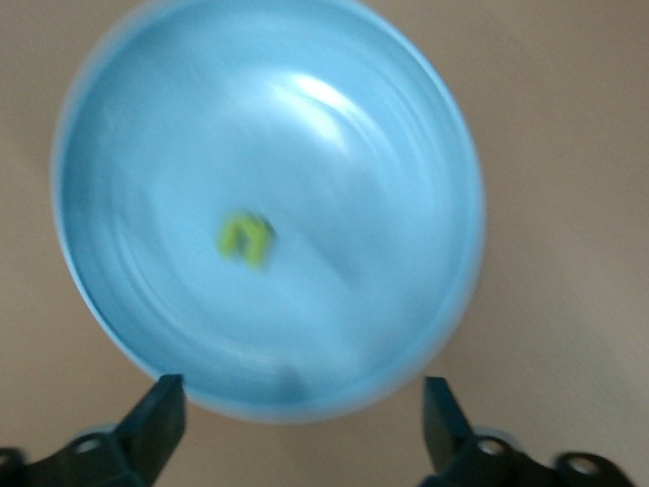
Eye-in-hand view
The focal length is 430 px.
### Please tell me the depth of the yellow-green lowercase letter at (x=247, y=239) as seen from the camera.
217 millimeters

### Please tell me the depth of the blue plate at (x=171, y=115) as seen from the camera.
210 millimeters

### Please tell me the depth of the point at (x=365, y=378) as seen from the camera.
208 millimeters

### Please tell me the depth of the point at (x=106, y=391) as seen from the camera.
256 millimeters

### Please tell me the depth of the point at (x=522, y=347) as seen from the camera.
217 millimeters

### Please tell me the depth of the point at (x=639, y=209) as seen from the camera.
196 millimeters

